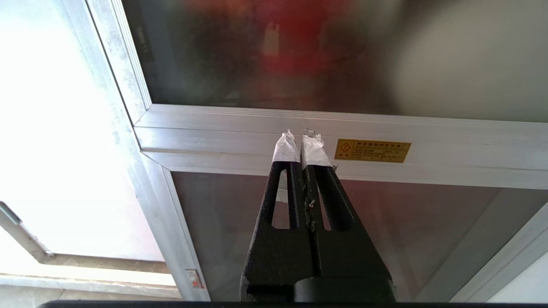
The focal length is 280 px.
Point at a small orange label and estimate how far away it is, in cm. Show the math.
Pixel: (371, 150)
Edges: (336, 148), (407, 152)
Size in pixels = sqrt((407 - 336)^2 + (152 - 148)^2) = 71 px
Real size: about 9.1 cm
Distance = focal length * real size / size in pixels = 280 * 9.1 / 71 = 35.9 cm
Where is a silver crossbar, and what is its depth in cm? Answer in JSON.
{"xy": [449, 140], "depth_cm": 33.5}
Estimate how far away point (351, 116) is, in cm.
32.4
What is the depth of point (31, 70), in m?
0.549
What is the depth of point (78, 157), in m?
0.694
